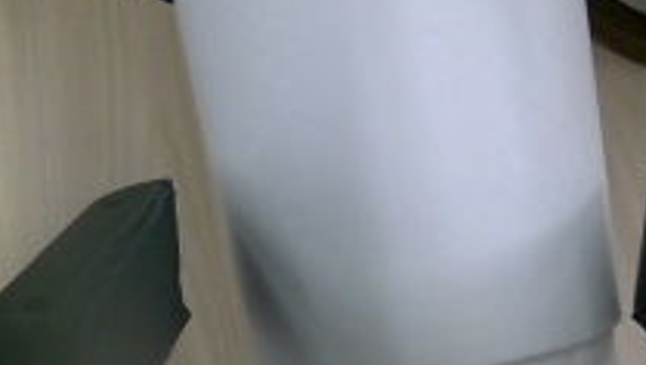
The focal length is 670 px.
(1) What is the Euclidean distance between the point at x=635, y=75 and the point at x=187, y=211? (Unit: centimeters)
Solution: About 17 cm.
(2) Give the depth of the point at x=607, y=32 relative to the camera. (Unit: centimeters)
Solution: About 23 cm.
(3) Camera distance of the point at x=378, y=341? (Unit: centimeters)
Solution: About 10 cm.
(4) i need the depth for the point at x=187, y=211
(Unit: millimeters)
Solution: About 236 mm.
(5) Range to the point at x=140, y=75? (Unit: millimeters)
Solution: About 249 mm.
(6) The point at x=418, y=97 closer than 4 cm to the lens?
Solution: No.
